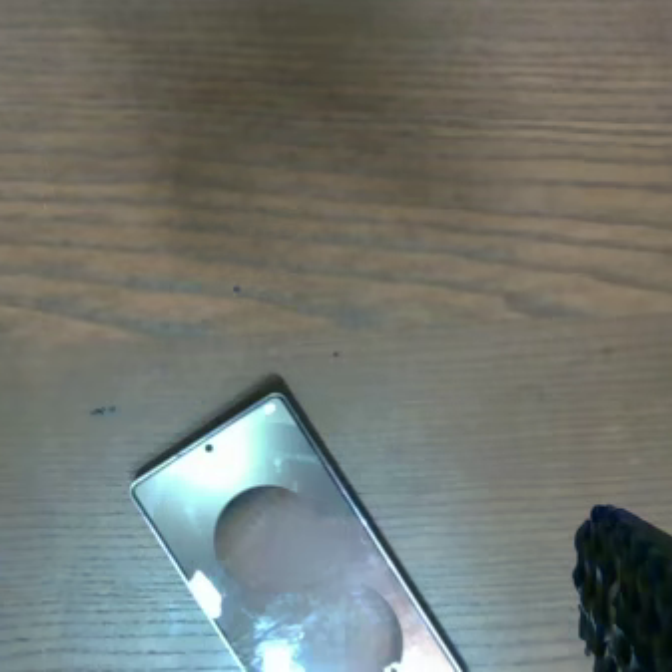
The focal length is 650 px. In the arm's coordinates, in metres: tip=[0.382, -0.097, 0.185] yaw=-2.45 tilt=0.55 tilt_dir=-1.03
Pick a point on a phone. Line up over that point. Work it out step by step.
Phone: pixel (304, 593)
Spot straight below the gripper: (258, 430)
Gap right in the image ≈ 0.021 m
Gap up in the image ≈ -0.070 m
Image right, in the arm's axes = (cos(yaw), sin(yaw)) = (cos(-2.45), sin(-2.45)) = (-0.770, -0.638)
Image up, in the arm's axes = (-sin(yaw), cos(yaw)) = (0.638, -0.770)
Move = gap right × image right + gap up × image up = 0.021 × (-0.770, -0.638) + (-0.070) × (0.638, -0.770) = (-0.061, 0.041) m
Target = tip + move = (0.382, -0.097) + (-0.061, 0.041) = (0.321, -0.056) m
Length of the move = √((-0.061)² + 0.041²) = 0.073 m
Lined up to begin with (within 0.02 m)? 0.073 ≥ 0.02, so no
